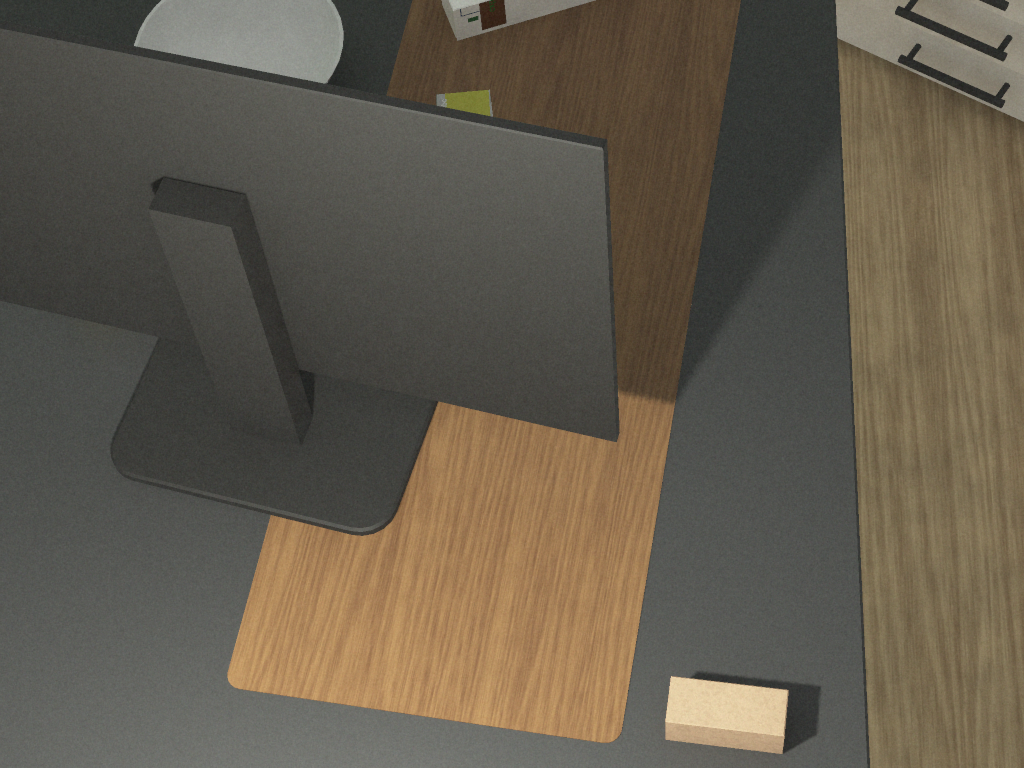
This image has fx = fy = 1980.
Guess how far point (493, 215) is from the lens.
1.16 metres

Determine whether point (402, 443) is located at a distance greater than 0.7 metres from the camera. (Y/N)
Y

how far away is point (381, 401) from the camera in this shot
1.45 metres

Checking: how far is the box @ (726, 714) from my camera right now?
1.28 metres

